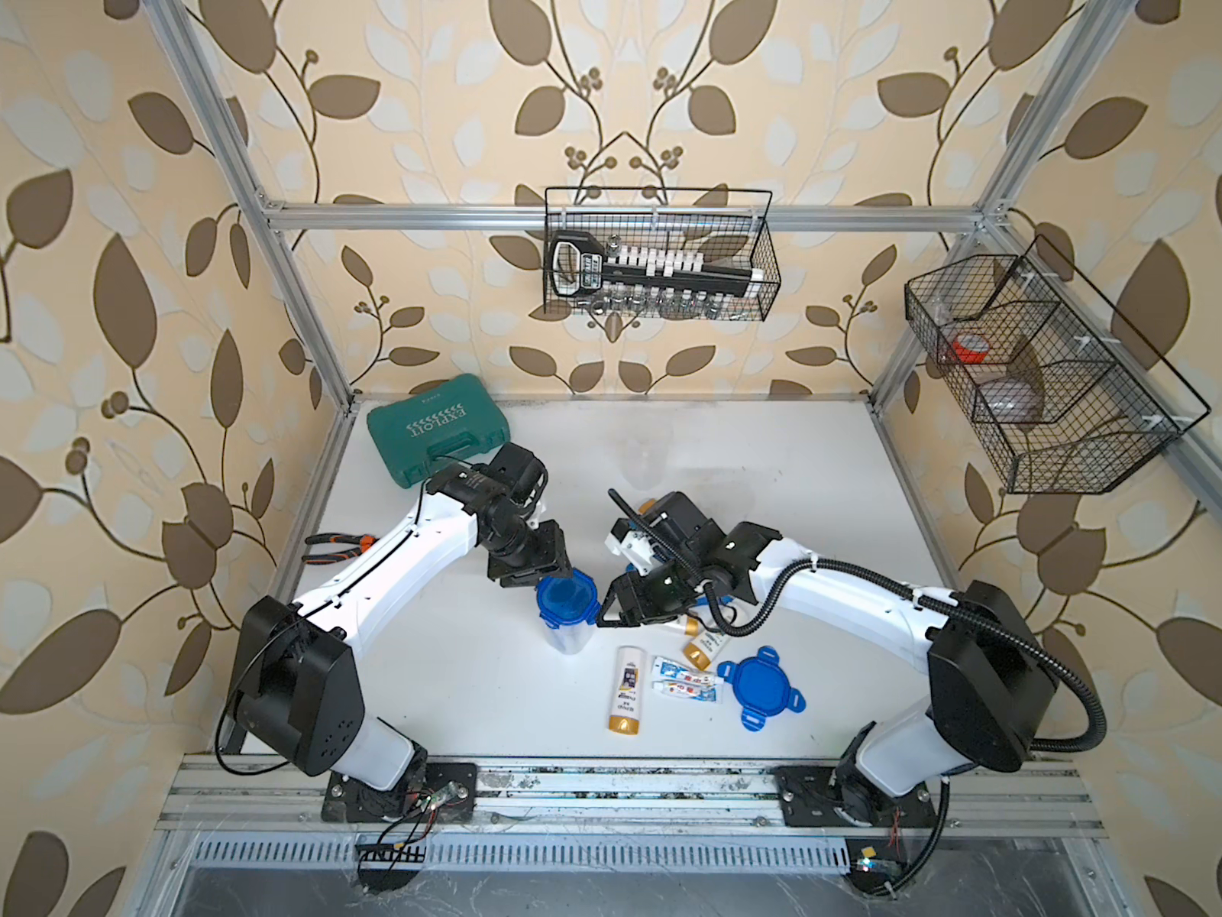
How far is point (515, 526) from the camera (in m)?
0.689
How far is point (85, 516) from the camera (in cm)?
63.4
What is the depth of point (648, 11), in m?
0.742
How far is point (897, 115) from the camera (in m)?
0.836
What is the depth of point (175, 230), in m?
0.774
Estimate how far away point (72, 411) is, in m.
0.617
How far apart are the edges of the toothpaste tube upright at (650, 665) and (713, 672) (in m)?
0.097
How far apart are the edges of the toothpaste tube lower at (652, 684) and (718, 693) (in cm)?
9.8
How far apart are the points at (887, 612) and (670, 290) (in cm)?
56.7
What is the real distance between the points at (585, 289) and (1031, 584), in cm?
82.5
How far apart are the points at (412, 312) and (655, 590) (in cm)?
72.8
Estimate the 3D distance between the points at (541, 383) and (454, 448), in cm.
24.8
